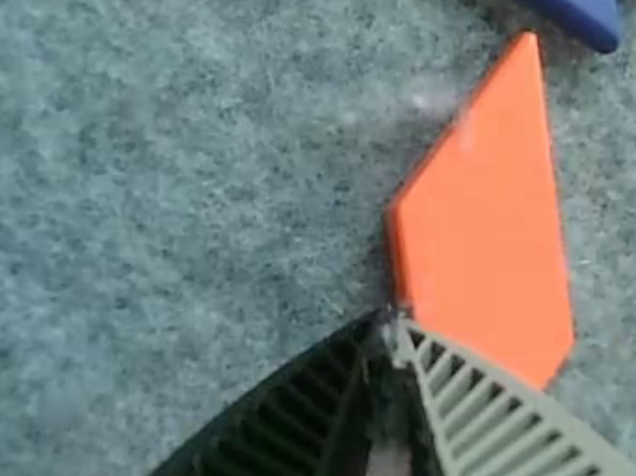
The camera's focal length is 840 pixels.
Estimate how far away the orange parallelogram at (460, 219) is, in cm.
12.6
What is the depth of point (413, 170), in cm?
12.7
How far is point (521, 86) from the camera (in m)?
0.122
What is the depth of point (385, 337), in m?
0.116
